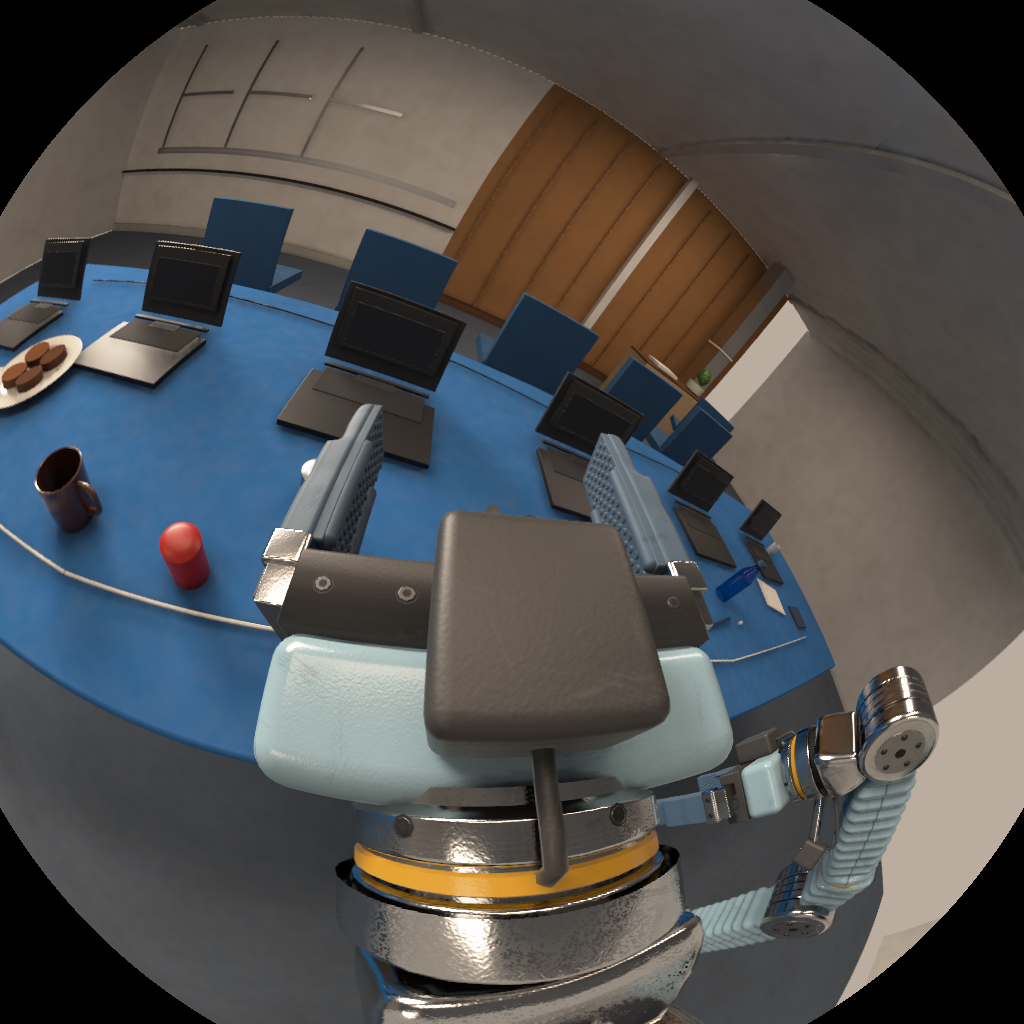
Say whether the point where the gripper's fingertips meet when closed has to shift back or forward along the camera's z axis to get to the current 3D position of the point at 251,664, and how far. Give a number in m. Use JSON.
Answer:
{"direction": "forward", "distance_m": 0.163}

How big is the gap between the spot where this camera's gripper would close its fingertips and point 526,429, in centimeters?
91.5

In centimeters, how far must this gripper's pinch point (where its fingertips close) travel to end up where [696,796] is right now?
31.8

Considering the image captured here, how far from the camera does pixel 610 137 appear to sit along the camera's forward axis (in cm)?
247.8

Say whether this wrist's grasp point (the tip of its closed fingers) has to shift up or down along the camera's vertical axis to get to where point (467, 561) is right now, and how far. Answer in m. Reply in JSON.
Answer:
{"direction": "down", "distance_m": 0.037}

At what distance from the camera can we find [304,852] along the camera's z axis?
53.7 cm

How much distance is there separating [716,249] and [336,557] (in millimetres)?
6031

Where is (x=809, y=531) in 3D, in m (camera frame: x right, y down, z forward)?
(4.704, 0.308, 4.257)

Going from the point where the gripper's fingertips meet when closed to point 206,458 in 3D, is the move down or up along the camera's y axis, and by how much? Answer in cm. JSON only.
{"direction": "up", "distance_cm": 5.9}

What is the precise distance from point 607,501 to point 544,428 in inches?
35.73

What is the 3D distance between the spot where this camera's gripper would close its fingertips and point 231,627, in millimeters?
416

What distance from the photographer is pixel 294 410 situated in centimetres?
58.5

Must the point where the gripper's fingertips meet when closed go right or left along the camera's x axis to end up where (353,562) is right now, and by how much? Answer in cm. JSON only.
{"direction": "left", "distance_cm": 2.4}

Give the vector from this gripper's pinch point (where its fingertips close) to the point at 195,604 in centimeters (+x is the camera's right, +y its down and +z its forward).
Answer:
(-38.9, 14.7, 15.8)

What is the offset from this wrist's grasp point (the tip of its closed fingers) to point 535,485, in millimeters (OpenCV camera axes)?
(67, -34, 713)

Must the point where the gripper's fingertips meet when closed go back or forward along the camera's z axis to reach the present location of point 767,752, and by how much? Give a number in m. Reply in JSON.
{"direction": "forward", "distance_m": 0.045}

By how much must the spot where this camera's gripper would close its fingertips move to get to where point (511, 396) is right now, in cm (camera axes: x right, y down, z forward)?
(0.8, -35.6, 99.7)

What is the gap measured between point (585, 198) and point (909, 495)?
5.981 metres

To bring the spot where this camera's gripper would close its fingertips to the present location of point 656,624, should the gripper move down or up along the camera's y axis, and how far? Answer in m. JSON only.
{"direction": "down", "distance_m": 0.056}

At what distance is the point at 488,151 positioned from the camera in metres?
2.618
